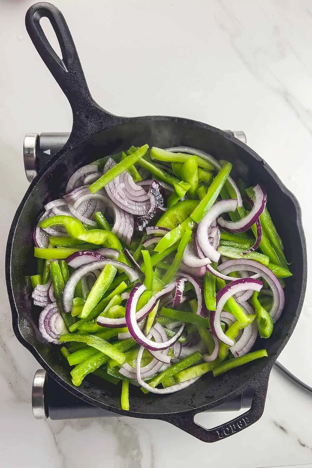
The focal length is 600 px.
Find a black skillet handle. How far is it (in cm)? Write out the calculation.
Position in the image: (67, 72)
Edge pixels: (36, 3), (95, 132)
Size in pixels = sqrt((95 - 36)^2 + (132 - 3)^2) = 142 px
True size ≈ 13.5 cm
Depth = focal length * true size / size in pixels = 600 * 13.5 / 142 = 57.0 cm
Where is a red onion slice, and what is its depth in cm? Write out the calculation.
Position in the image: (140, 312)
Edge pixels: (102, 326), (175, 287)
Size in pixels = sqrt((175 - 102)^2 + (326 - 287)^2) = 83 px
True size ≈ 8.1 cm
Depth = focal length * true size / size in pixels = 600 * 8.1 / 83 = 58.6 cm
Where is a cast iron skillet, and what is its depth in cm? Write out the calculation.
Position in the image: (114, 140)
Edge pixels: (41, 2), (228, 435)
Size in pixels = sqrt((228 - 41)^2 + (435 - 2)^2) = 472 px
True size ≈ 46.7 cm
Depth = focal length * true size / size in pixels = 600 * 46.7 / 472 = 59.4 cm
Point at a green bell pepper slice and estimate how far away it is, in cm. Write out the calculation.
Position in the image: (197, 210)
Edge pixels: (161, 251), (231, 164)
Size in pixels = sqrt((231 - 161)^2 + (251 - 164)^2) = 112 px
True size ≈ 11.2 cm
Depth = focal length * true size / size in pixels = 600 * 11.2 / 112 = 60.0 cm
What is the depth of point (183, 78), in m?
0.76
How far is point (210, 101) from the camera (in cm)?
76.0
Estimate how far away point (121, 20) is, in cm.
75.6
